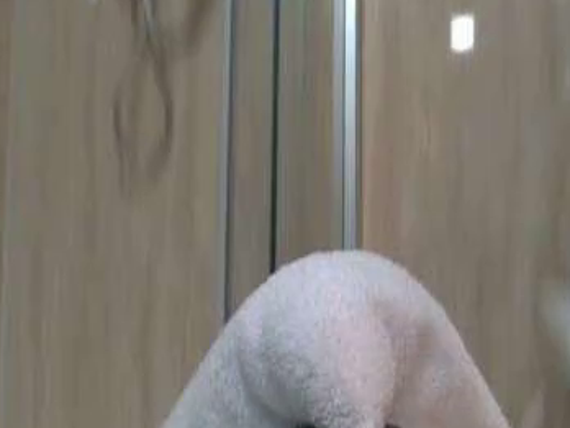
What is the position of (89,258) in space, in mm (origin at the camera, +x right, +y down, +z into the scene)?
(-435, 75, 1222)

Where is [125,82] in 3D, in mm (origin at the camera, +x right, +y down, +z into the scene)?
(-358, -220, 1251)

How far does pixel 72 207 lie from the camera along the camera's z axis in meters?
1.25

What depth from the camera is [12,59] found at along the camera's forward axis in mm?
1343

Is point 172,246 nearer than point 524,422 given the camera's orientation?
No

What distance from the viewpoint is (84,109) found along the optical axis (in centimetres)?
127.6

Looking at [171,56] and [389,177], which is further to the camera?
[171,56]

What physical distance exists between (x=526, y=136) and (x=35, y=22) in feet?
3.71

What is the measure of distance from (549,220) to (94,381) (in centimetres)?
96.1

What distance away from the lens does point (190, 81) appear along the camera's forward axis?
1.20 metres

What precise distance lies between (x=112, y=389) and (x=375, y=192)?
646 mm

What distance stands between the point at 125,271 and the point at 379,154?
580 millimetres

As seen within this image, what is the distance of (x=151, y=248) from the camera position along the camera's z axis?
3.861ft

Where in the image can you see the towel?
[331, 358]

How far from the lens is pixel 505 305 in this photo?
93.1 cm

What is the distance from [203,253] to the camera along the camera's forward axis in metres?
1.13

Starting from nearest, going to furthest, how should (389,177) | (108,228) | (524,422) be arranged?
(524,422) → (389,177) → (108,228)

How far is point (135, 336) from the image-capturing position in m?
1.16
